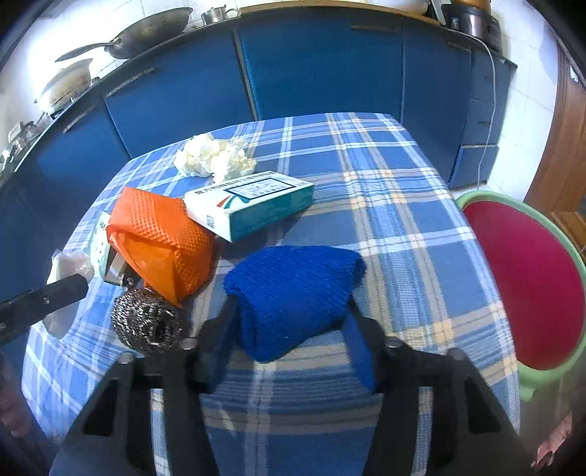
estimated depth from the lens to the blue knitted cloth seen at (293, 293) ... 4 inches
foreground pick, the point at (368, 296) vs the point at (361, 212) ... The point at (368, 296)
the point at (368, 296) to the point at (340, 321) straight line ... 1 inch
